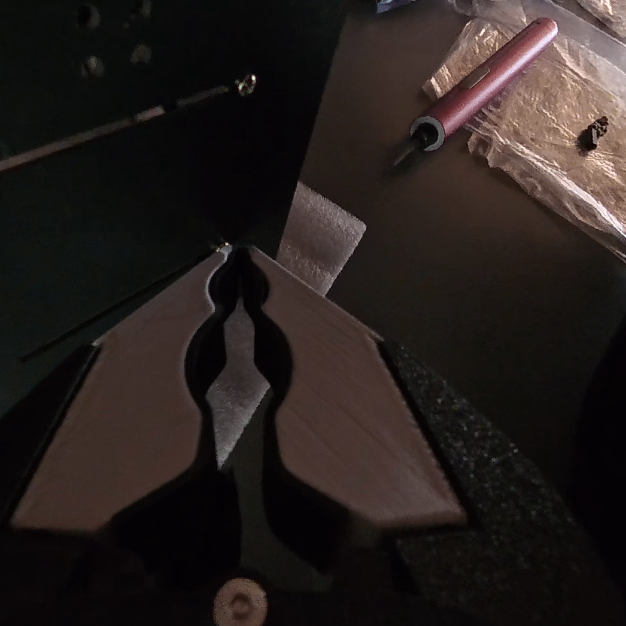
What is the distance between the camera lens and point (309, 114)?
139mm

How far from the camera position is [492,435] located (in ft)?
0.269

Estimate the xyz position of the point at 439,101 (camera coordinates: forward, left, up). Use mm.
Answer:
(269, -65, 115)

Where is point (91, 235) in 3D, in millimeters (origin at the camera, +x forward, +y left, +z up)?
(105, 52, 18)

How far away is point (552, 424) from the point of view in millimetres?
222

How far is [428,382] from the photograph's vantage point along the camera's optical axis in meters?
0.091

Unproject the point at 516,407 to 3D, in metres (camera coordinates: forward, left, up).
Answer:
(0.219, -0.082, -0.039)

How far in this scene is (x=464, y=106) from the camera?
26.8 centimetres

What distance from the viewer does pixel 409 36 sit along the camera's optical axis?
0.312 meters

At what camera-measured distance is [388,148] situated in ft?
0.856

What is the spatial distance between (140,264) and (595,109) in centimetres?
33.9

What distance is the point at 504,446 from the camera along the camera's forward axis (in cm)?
8.0

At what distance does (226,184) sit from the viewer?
5.21 inches
